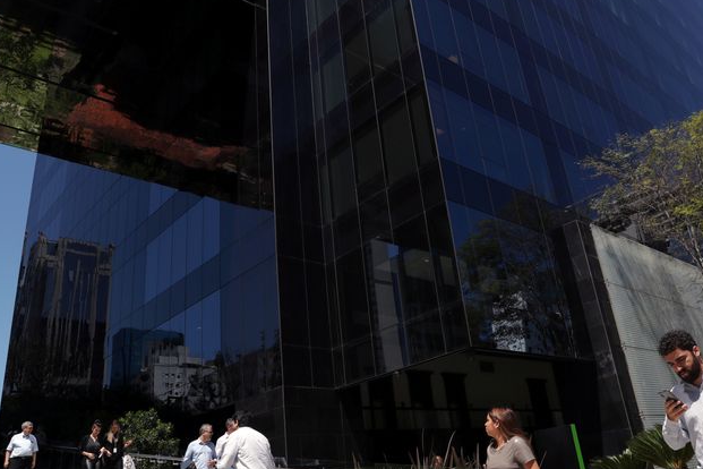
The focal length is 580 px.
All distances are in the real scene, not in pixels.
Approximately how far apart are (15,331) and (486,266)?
37.3m

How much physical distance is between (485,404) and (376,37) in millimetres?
12566

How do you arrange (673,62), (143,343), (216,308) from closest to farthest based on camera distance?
1. (216,308)
2. (143,343)
3. (673,62)

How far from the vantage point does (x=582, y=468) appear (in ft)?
21.4

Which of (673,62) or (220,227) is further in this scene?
(673,62)

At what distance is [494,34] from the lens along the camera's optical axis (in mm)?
20339

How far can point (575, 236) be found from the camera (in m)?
17.8

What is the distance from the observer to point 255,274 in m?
18.0

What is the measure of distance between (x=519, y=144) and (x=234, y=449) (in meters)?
14.4

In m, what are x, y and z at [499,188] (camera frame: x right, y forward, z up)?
(4.39, 17.06, 1.36)

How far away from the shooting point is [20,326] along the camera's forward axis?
39.6m

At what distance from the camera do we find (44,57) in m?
23.0

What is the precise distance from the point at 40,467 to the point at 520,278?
21.9 metres

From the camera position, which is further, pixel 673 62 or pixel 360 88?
pixel 673 62

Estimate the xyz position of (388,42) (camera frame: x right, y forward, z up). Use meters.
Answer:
(1.18, 18.13, 6.07)

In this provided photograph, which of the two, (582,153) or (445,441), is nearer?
(445,441)

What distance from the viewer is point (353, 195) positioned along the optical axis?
18.2 meters

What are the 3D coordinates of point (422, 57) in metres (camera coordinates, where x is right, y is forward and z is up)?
(2.10, 16.88, 5.22)

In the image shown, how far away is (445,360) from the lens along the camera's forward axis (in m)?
16.9

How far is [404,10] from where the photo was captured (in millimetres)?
17770

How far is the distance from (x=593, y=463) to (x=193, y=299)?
1424 centimetres

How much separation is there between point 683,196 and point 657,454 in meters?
9.85

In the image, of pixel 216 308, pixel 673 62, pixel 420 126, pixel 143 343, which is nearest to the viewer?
pixel 420 126
